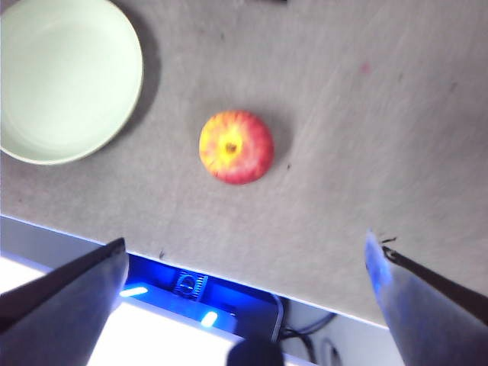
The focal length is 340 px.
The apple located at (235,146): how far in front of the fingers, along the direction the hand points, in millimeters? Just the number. 183
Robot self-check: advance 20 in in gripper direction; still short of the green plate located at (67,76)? no
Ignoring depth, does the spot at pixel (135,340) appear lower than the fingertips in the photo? yes
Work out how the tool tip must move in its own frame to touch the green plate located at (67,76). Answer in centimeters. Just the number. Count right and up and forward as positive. (-21.1, 4.1, 30.3)
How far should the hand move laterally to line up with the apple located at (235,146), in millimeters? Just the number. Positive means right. -12
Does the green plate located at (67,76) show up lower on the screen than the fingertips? no
